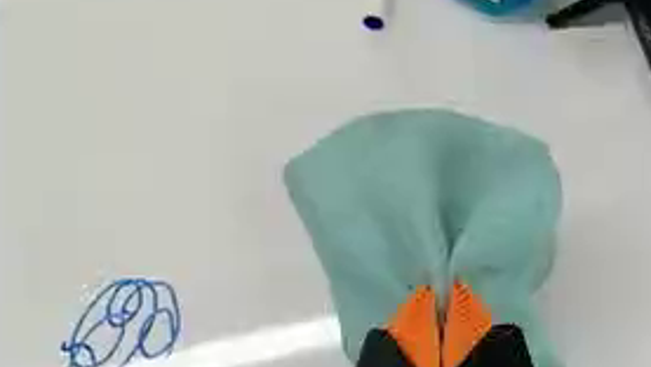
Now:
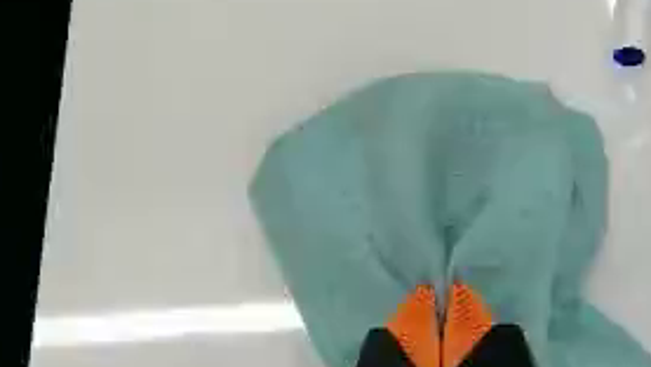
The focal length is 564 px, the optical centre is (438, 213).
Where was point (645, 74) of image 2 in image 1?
[388, 34]
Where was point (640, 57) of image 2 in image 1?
[380, 22]
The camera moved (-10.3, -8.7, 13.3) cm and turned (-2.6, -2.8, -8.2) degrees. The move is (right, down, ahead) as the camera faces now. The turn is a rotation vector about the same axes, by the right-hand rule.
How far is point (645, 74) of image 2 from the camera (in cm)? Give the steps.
In image 1: (388, 34)
Lens distortion: small
Without the rotation = (388, 34) rotated by (2.6, 2.8, 8.2) degrees = (443, 2)
Shift in x = 443 - 645 = -202 px
Pixels from centre = 443 - 438 = 5 px
Depth = (focal length × move right - pixels from centre × move ahead) / shift = (564 × (-10.3) - 5 × 13.3) / (-202) = (-5809.2 - 66.5) / (-202) = -5875.7 / (-202) = 29.1 cm
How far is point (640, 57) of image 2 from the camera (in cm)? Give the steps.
In image 1: (380, 22)
Lens distortion: small
Without the rotation = (380, 22) rotated by (2.6, 2.8, 8.2) degrees = (437, -11)
Shift in x = 437 - 640 = -203 px
Pixels from centre = 437 - 438 = -1 px
Depth = (focal length × move right - pixels from centre × move ahead) / shift = (564 × (-10.3) - (-1) × 13.3) / (-203) = (-5809.2 - (-13.3)) / (-203) = -5795.9 / (-203) = 28.6 cm
